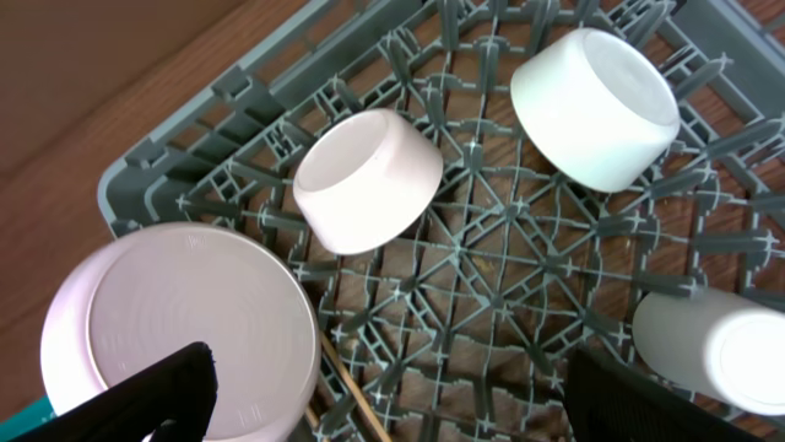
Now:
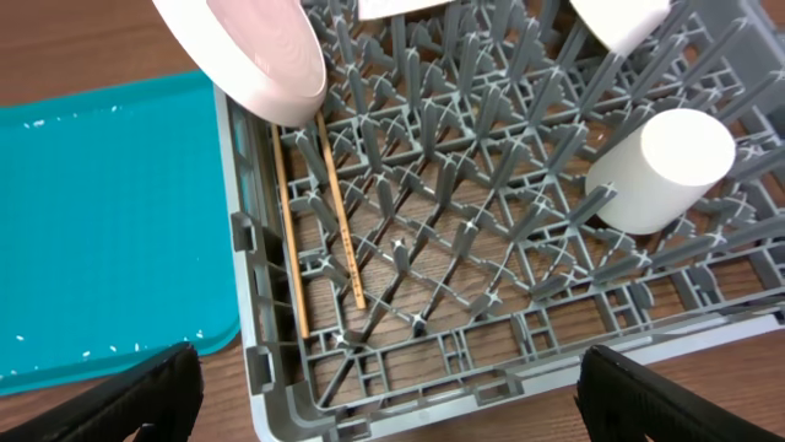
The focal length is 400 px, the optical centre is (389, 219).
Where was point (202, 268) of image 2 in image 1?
out of view
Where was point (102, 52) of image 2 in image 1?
hidden
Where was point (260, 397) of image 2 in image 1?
out of view
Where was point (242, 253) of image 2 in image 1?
out of view
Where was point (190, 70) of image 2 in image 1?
hidden
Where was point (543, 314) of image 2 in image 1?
out of view
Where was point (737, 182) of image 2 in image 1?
out of view
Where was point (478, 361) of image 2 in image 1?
out of view
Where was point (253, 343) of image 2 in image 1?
out of view
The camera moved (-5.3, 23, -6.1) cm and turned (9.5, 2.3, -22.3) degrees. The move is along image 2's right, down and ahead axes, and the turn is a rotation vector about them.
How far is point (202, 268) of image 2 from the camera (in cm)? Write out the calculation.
Match in image 1: out of view, so can't triangulate
Depth: about 38.0 cm
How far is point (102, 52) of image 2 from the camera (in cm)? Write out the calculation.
Match in image 1: hidden, so can't triangulate
Depth: about 48.1 cm
